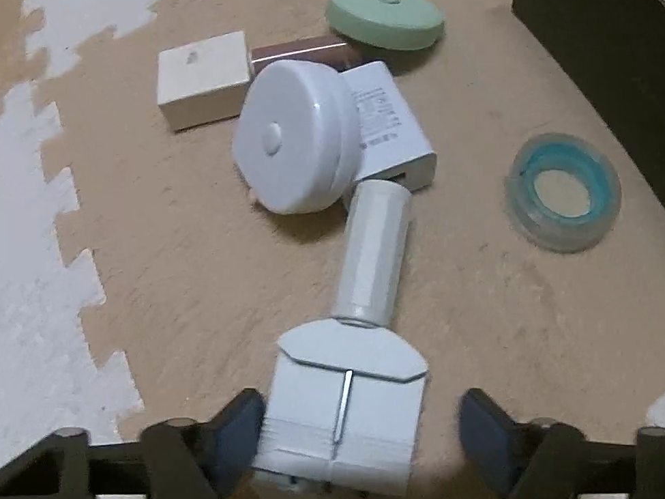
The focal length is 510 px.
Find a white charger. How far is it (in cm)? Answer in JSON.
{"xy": [392, 125], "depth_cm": 17.2}
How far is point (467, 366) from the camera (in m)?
0.169
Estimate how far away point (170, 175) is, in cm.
19.7
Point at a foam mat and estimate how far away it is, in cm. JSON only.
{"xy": [501, 295], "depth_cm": 17.6}
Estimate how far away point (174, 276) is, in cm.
18.4
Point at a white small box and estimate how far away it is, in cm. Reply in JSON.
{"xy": [204, 77], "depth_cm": 18.7}
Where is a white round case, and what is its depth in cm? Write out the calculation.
Location: (293, 138)
Edges: (297, 60), (297, 214)
Size in pixels = 214 - 60 = 154 px
Physical size ~ 5.0 cm
Depth = focal length * physical size / size in pixels = 510 * 5.0 / 154 = 16.6 cm
